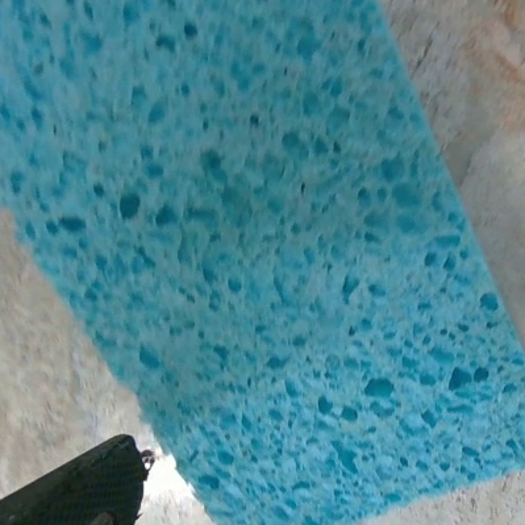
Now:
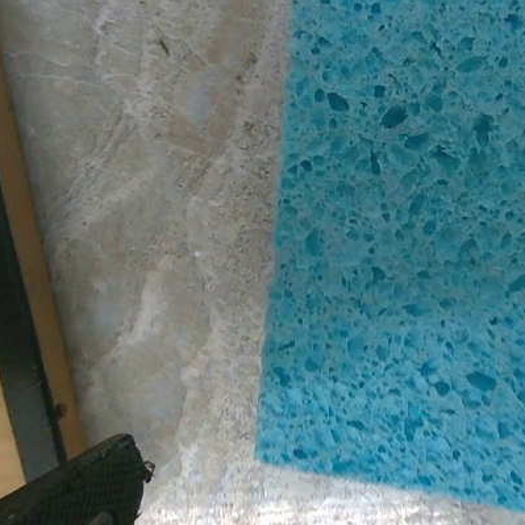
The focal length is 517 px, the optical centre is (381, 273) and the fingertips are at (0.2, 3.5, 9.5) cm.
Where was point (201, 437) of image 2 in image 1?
[9, 450]
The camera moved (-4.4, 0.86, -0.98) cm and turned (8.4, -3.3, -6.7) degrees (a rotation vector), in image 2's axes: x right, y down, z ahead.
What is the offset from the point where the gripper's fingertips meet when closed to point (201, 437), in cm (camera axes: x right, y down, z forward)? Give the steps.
In image 1: (9, 450)
Lens distortion: small
With the camera's turn undone = (9, 450) rotated by (-8.4, 3.3, 6.7) degrees = (11, 485)
Parallax in x = 11 - 201 = -190 px
Pixels from centre = 11 - 381 = -370 px
Depth = (focal length · move right - pixels from centre · move ahead) / parallax = (517 · (-4.4) - (-370) · (-0.98)) / (-190) = (-2274.8 - 362.6) / (-190) = -2637.4 / (-190) = 13.9 cm
Right of the camera = (x - centre x) · depth / focal length = (201 - 381) · 13.9 / 517 = -4.8 cm
Down from the camera = (y - centre y) · depth / focal length = (437 - 273) · 13.9 / 517 = 4.4 cm
Offset = (right, down, depth) - fingertips = (-4.8, 4.4, 13.9) - (0.2, 3.5, 9.5) = (-5.0, 0.9, 4.4) cm
Is that point where the fingertips would close? no
